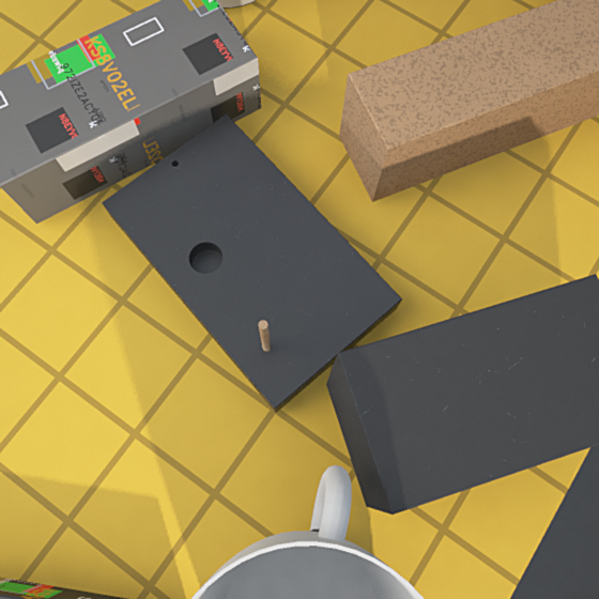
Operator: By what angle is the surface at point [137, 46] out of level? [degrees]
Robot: 0
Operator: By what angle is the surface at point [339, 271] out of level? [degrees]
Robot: 0
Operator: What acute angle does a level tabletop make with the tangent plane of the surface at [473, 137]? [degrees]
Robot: 90
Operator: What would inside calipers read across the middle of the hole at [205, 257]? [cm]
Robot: 2
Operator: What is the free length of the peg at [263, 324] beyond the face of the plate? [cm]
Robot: 5
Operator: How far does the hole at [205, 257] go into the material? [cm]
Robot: 1
